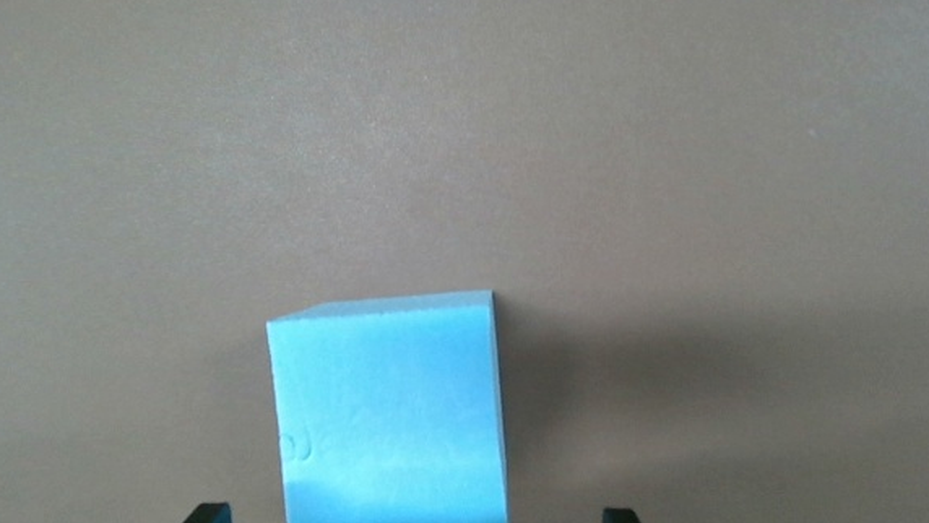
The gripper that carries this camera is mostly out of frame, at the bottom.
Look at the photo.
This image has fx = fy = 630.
How should I move — left/right, up/down — so the gripper aims at the blue block seen at column 390, row 418? Answer in cm. Round it. Count right and up as positive.
(-1, 3)
